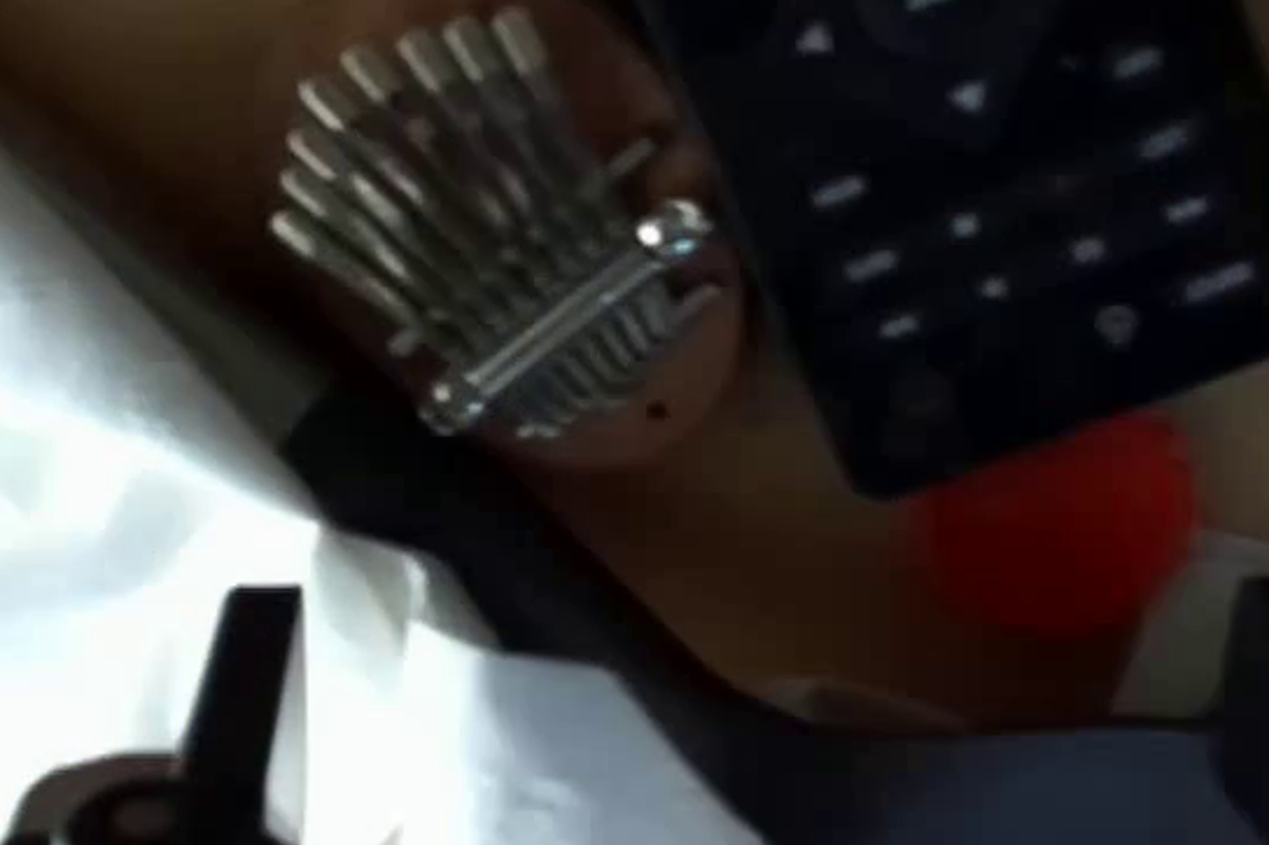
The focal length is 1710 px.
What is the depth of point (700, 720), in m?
0.206
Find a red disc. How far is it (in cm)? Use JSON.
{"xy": [1057, 531], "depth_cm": 21.0}
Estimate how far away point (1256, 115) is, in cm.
17.5
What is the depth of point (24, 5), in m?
0.227
